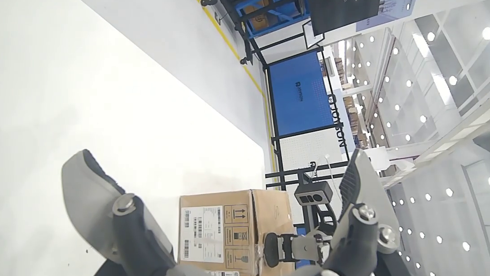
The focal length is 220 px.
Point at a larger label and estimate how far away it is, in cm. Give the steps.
Pixel: (201, 223)
Opposite edges: (202, 207), (202, 261)
Span in the image = 261 - 207 = 54 px
Actual span ≈ 9.8 cm
Distance from the camera = focal length × actual span / span in the image = 220 × 9.8 / 54 = 39.9 cm
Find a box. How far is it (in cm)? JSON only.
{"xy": [225, 228], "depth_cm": 38.8}
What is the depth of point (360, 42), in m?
5.23
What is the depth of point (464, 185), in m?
4.29
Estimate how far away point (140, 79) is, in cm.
40.6
